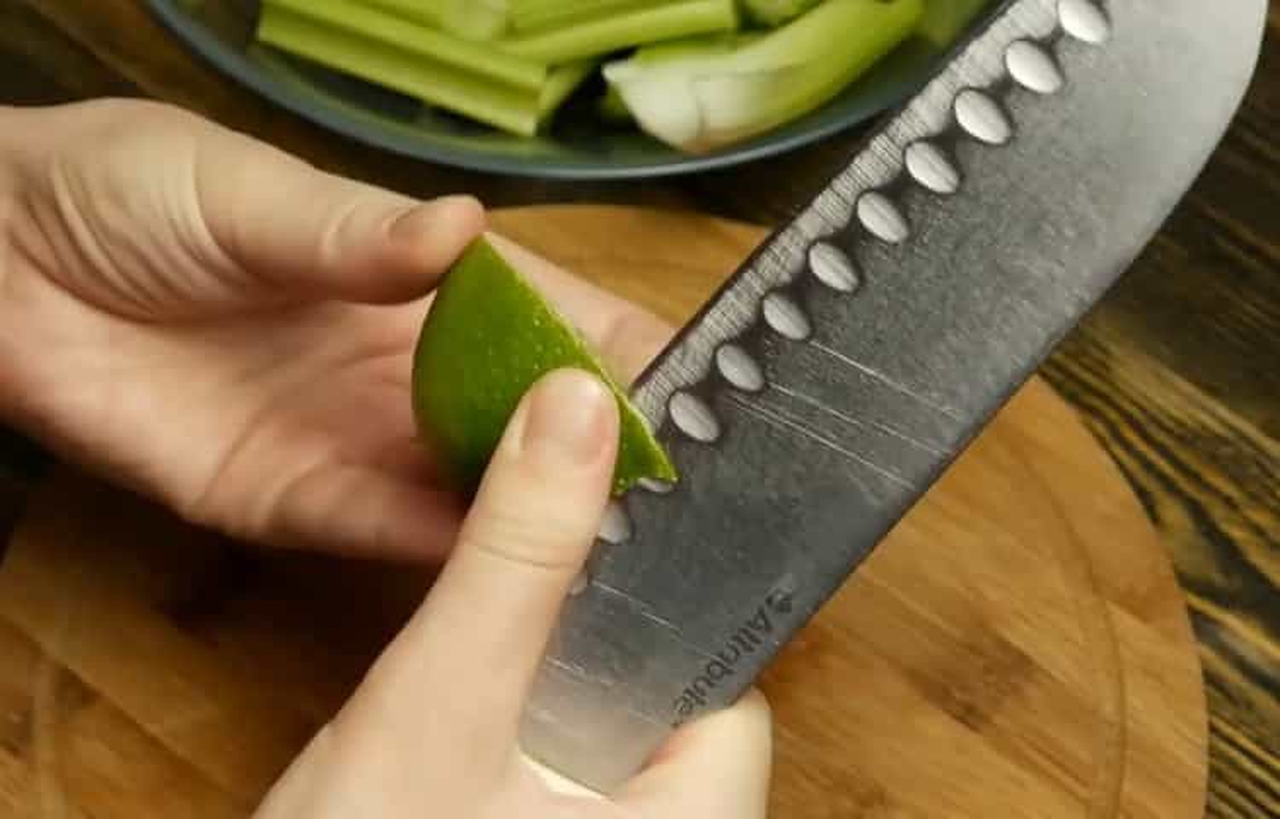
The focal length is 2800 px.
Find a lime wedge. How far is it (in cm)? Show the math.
Location: (502, 369)
Endpoints: (430, 311), (673, 478)
Apparent size = √((673 - 430)² + (478 - 311)²) = 295 px
Real size ≈ 4.6 cm
Depth = focal length · real size / apparent size = 2800 · 4.6 / 295 = 43.7 cm
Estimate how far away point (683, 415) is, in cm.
42.8
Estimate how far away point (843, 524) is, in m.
0.434
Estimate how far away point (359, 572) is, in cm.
52.4
